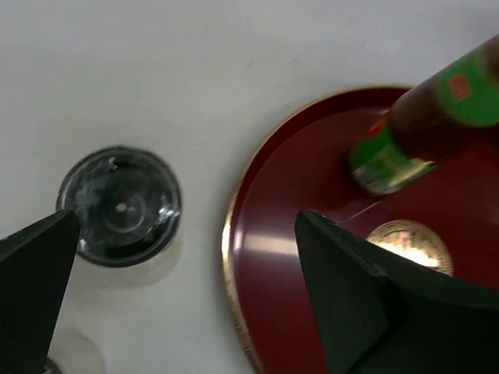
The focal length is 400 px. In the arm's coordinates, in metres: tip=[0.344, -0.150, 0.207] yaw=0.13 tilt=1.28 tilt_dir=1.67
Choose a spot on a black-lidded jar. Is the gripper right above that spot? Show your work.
Black-lidded jar: at (119, 204)
Where the gripper would land: (168, 286)
Offset right in the picture ≈ -0.030 m
Offset up in the picture ≈ 0.023 m
Picture right, in the arm's axes = (cos(yaw), sin(yaw)) = (cos(0.13), sin(0.13)) = (0.992, 0.130)
Picture up, in the arm's axes = (-sin(yaw), cos(yaw)) = (-0.130, 0.992)
Move = offset right × picture right + offset up × picture up = -0.030 × (0.992, 0.130) + 0.023 × (-0.130, 0.992) = (-0.033, 0.019) m
New position = tip + move = (0.344, -0.150) + (-0.033, 0.019) = (0.311, -0.131) m
Length of the move = √((-0.033)² + 0.019²) = 0.038 m
Lined up (within 0.02 m)? 0.038 ≥ 0.02, so no
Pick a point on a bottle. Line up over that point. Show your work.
Bottle: at (438, 112)
Where the gripper would land: (168, 286)
Offset right in the picture ≈ 0.143 m
Offset up in the picture ≈ 0.076 m
Picture right, in the arm's axes = (cos(yaw), sin(yaw)) = (cos(0.13), sin(0.13)) = (0.992, 0.130)
Picture up, in the arm's axes = (-sin(yaw), cos(yaw)) = (-0.130, 0.992)
Move = offset right × picture right + offset up × picture up = 0.143 × (0.992, 0.130) + 0.076 × (-0.130, 0.992) = (0.132, 0.094) m
New position = tip + move = (0.344, -0.150) + (0.132, 0.094) = (0.476, -0.056) m
Length of the move = √(0.132² + 0.094²) = 0.162 m
Lined up already (within 0.02 m)? 0.162 ≥ 0.02, so no
